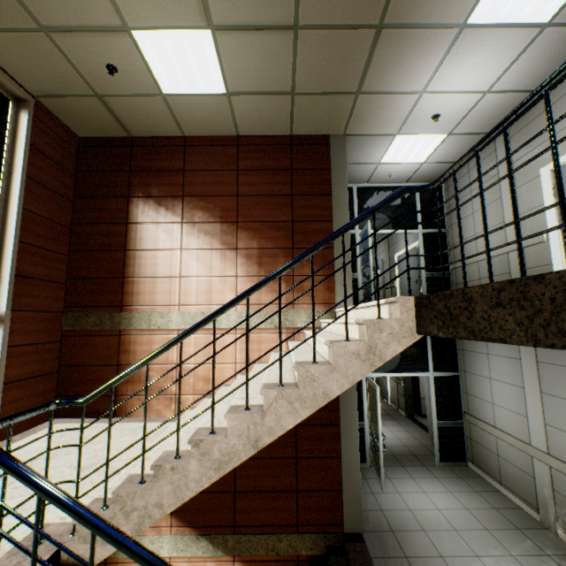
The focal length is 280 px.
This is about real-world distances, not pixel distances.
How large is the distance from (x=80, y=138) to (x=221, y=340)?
4669 millimetres

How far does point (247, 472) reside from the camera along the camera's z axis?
4.60m

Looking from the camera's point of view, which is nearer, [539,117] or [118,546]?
[118,546]

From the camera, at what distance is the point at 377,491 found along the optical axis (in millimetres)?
5520

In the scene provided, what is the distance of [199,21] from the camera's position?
10.8 feet

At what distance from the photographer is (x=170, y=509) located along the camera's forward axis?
6.77 feet

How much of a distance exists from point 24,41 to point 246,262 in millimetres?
3972

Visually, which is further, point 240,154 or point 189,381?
point 240,154

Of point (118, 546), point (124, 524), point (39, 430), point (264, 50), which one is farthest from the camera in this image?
point (39, 430)

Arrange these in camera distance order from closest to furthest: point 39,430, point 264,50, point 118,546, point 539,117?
point 118,546
point 264,50
point 39,430
point 539,117

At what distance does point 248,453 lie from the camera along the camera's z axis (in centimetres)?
211

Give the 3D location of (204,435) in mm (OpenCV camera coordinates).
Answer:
(-603, 1176, 2182)

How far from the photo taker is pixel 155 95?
14.4 feet

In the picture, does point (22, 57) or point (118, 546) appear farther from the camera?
point (22, 57)

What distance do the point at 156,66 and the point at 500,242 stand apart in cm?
649

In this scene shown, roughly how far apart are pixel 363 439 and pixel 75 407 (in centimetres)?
583

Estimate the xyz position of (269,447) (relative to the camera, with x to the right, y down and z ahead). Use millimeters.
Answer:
(-225, 2695, 4648)

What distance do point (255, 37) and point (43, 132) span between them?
3.71 meters

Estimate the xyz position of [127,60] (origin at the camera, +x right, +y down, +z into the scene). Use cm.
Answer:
(-207, -297, 378)

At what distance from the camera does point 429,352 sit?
6762mm

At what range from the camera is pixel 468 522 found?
465cm

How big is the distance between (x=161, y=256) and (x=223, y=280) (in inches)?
47.2

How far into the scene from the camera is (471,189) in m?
6.23
